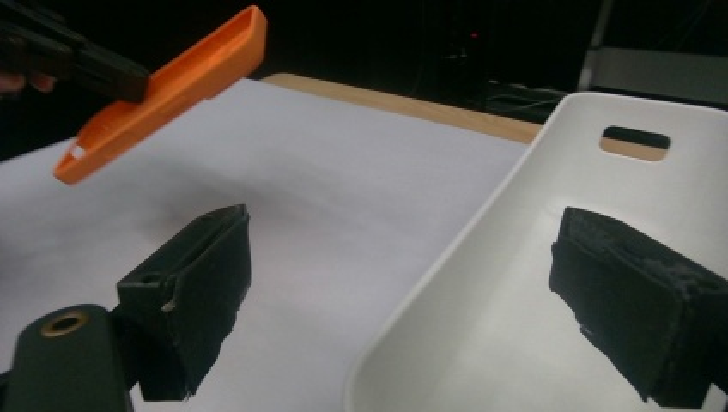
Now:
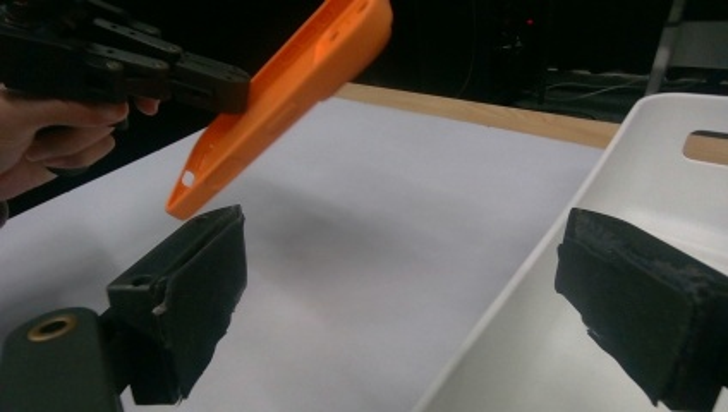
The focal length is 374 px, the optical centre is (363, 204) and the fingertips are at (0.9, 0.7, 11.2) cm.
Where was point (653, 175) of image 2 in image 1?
[575, 166]
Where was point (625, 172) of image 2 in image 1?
[552, 161]
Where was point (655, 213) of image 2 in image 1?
[577, 199]
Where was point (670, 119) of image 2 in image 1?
[590, 114]
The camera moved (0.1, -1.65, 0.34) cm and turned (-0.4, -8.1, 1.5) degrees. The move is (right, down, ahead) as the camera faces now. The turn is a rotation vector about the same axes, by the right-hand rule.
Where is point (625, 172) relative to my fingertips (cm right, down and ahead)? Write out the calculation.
Same point in image 1: (552, 161)
Lens distortion: small
Without the rotation = (552, 161) rotated by (0.4, 8.1, -1.5) degrees = (623, 148)
Disparity in y = 148 - 172 = -24 px
Pixels from centre = 148 - 204 = -56 px
Depth = (focal length * move down - pixels from centre * move ahead) / disparity = (374 * (-1.65) - (-56) * 0.34) / (-24) = (-617.1 - (-19.04)) / (-24) = -598.06 / (-24) = 24.9 cm
Right of the camera ~ 17.7 cm
Down from the camera ~ -2.2 cm
Offset = (right, down, depth) - fingertips = (17.7, -2.2, 24.9) - (0.9, 0.7, 11.2) = (16.8, -2.9, 13.7) cm
If I closed now, would that point be between the fingertips? no
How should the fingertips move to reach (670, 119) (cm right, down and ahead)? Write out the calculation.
Same point in image 1: (590, 114)
Lens distortion: small
Without the rotation = (590, 114) rotated by (0.4, 8.1, -1.5) degrees = (667, 94)
Disparity in y = 94 - 119 = -25 px
Pixels from centre = 94 - 204 = -110 px
Depth = (focal length * move down - pixels from centre * move ahead) / disparity = (374 * (-1.65) - (-110) * 0.34) / (-25) = (-617.1 - (-37.4)) / (-25) = -579.7 / (-25) = 23.2 cm
Right of the camera ~ 19.3 cm
Down from the camera ~ -5.4 cm
Offset = (right, down, depth) - fingertips = (19.3, -5.4, 23.2) - (0.9, 0.7, 11.2) = (18.4, -6.1, 12.0) cm
If I closed now, would that point be between the fingertips? no
